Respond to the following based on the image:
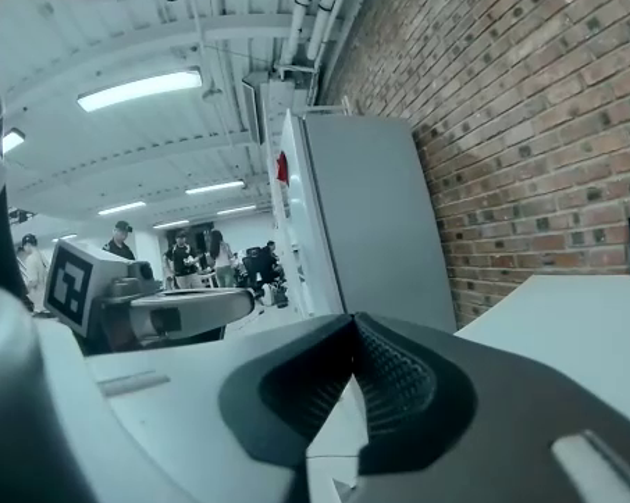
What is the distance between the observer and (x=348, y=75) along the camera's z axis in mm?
1269

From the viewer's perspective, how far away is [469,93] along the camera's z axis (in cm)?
48.5

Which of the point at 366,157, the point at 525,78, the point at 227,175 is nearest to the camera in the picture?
the point at 525,78

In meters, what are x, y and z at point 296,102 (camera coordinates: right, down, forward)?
(-0.254, -1.588, 1.936)

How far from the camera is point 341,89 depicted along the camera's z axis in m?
1.443

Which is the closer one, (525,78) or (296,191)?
(525,78)

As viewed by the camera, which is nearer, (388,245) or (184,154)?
(388,245)

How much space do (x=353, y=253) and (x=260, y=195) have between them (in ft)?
11.278

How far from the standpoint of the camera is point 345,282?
2.383 feet

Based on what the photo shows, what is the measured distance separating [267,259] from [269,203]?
117.3 cm

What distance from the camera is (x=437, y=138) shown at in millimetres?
714

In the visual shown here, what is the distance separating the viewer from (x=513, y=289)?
562mm

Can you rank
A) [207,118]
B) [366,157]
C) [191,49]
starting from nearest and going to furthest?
[366,157] → [191,49] → [207,118]

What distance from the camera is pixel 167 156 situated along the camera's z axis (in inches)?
106.51

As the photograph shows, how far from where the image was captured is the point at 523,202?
449mm

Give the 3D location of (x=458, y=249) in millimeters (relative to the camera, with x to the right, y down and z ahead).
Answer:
(621, 10, 791)

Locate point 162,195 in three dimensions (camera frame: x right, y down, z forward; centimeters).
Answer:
(-303.8, -97.1, 371.0)

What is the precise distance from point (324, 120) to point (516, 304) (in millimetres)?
877

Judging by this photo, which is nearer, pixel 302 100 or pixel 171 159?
pixel 302 100

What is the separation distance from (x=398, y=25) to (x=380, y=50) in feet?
0.684

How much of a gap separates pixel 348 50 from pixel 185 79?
1332 mm

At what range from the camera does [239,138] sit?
2853mm

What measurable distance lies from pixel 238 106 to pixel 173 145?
1.265 meters
